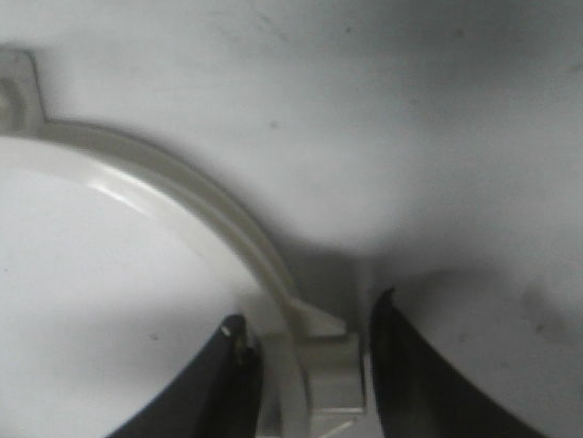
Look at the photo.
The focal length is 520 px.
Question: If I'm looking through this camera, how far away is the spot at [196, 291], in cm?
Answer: 12.7

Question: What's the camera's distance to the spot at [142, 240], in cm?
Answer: 12.5

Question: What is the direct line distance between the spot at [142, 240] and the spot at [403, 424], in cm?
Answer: 7.2

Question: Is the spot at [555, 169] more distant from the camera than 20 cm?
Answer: no

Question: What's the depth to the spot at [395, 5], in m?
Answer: 0.103

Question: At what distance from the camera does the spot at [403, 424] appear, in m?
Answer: 0.089

